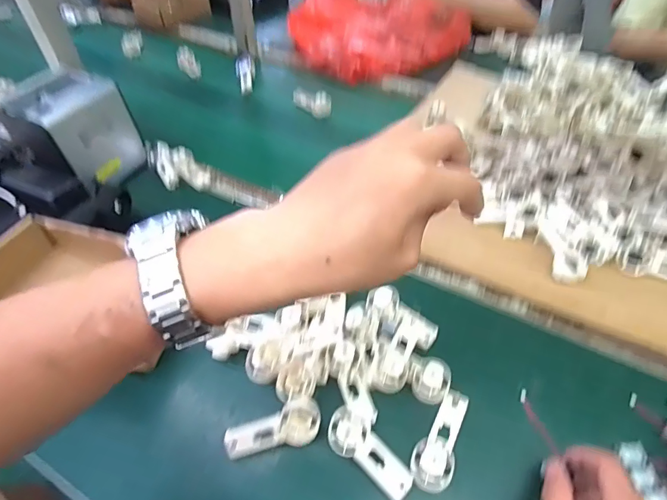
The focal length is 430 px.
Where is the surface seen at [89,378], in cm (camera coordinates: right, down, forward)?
(-13.6, 7.2, 24.4)

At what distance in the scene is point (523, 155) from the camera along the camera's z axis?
639 millimetres

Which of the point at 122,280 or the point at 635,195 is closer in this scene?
the point at 122,280

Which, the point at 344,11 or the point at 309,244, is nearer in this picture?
the point at 309,244

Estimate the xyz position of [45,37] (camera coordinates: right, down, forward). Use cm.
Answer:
(-45.9, -34.1, 69.9)

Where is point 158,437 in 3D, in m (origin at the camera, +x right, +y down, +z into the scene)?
(-0.190, 0.204, 0.470)

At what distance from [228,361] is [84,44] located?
1.232 meters

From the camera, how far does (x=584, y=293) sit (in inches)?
20.26

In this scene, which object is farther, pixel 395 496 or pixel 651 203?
pixel 651 203

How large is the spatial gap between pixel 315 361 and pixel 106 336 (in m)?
0.273

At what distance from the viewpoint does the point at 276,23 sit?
4.365 feet

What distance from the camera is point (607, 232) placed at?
561 mm

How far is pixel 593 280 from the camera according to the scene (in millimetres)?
522

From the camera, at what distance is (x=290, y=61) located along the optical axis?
106.2 centimetres

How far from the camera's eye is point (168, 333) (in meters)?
0.221

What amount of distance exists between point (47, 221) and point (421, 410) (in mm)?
485

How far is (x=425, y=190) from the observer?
231mm

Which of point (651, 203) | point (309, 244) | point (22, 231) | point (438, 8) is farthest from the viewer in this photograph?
point (438, 8)

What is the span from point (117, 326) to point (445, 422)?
34.2 centimetres

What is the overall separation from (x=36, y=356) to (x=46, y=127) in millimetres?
504

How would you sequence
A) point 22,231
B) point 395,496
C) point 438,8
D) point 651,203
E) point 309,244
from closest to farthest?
1. point 309,244
2. point 395,496
3. point 22,231
4. point 651,203
5. point 438,8

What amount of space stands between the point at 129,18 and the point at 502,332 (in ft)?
4.842

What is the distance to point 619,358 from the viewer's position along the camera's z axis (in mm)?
475
